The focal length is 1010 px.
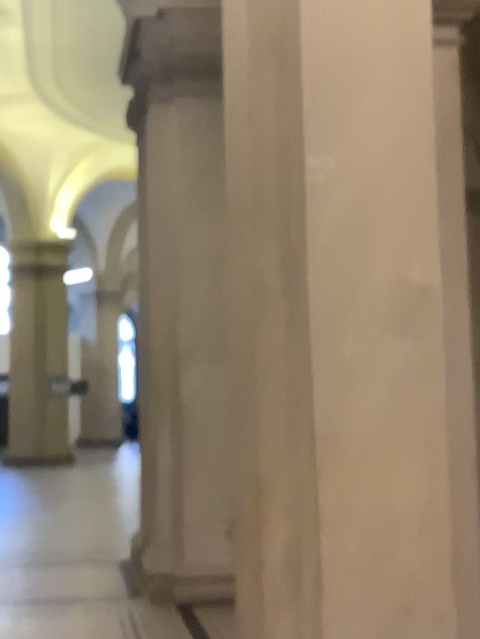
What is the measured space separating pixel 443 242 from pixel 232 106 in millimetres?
1109

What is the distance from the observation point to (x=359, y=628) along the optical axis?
3864 millimetres

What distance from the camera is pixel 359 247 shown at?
13.0 feet

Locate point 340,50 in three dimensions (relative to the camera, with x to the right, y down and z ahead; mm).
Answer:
(397, -1069, 3995)

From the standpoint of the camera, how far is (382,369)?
397cm

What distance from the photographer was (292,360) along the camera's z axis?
13.0 ft

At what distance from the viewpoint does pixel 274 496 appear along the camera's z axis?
410 cm

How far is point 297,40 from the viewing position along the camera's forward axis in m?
3.97

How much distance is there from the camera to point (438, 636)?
13.3 feet

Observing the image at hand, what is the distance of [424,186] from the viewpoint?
4.08m

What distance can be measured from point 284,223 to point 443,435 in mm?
1056

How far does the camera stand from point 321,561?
153 inches

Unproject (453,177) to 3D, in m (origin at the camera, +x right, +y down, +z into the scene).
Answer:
(0.87, -0.59, 4.21)

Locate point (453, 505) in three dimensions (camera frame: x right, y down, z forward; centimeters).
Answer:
(85, 74, 415)
